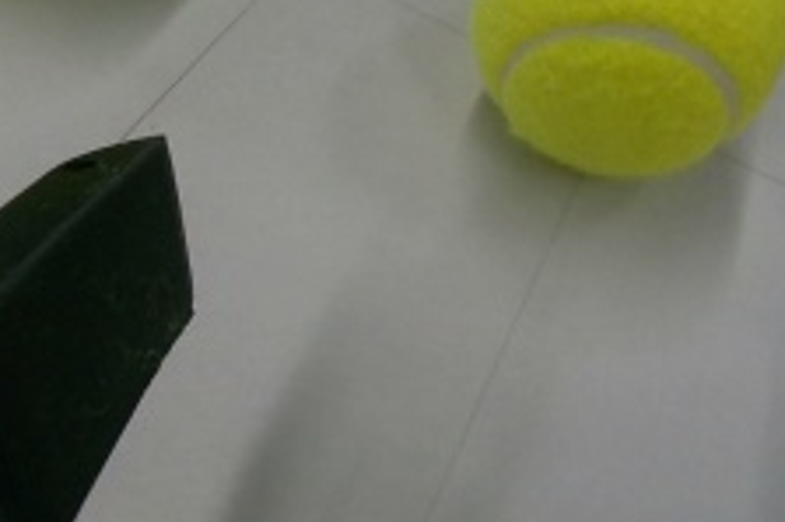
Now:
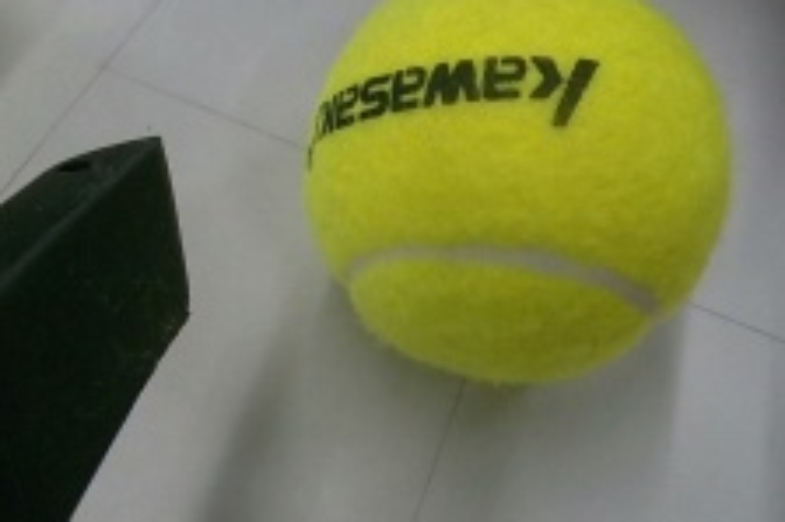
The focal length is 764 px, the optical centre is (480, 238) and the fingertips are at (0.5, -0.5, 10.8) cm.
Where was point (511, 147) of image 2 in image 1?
out of view
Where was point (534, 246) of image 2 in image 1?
[654, 25]
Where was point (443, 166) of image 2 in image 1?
out of view
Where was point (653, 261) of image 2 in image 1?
[737, 51]
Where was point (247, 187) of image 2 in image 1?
[405, 46]
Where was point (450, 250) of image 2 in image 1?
[593, 28]
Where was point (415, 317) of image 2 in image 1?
[559, 87]
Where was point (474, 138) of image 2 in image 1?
out of view
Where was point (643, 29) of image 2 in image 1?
out of view
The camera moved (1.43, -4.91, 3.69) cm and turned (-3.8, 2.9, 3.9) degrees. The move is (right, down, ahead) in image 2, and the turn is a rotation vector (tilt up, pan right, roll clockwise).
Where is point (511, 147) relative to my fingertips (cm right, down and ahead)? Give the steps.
Match in image 1: out of view, so can't triangulate
Estimated depth ≈ 9.3 cm
Right of the camera = (x - centre x) * depth / focal length = (511 - 480) * 9.3 / 764 = 0.4 cm
Down from the camera = (y - centre y) * depth / focal length = (147 - 238) * 9.3 / 764 = -1.1 cm
From the fingertips = (right, down, depth) - fingertips = (0.4, -1.1, 9.3) - (0.5, -0.5, 10.8) = (-0.1, -0.6, -1.5) cm
Is that point where the fingertips would close? maybe
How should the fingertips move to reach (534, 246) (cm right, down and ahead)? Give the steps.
Match in image 1: (654, 25)
Lens distortion: small
Without the rotation = (654, 25) rotated by (3.8, -2.9, -3.9) degrees = (600, -39)
Disparity in y = -39 - 246 = -285 px
Pixels from centre = -39 - 238 = -277 px
Depth = (focal length * move down - pixels from centre * move ahead) / disparity = (764 * (-4.91) - (-277) * 3.69) / (-285) = (-3751.24 - (-1022.13)) / (-285) = -2729.11 / (-285) = 9.6 cm
Right of the camera = (x - centre x) * depth / focal length = (534 - 480) * 9.6 / 764 = 0.7 cm
Down from the camera = (y - centre y) * depth / focal length = (246 - 238) * 9.6 / 764 = 0.1 cm
From the fingertips = (right, down, depth) - fingertips = (0.7, 0.1, 9.6) - (0.5, -0.5, 10.8) = (0.2, 0.6, -1.2) cm
Is that point where the fingertips would close? yes
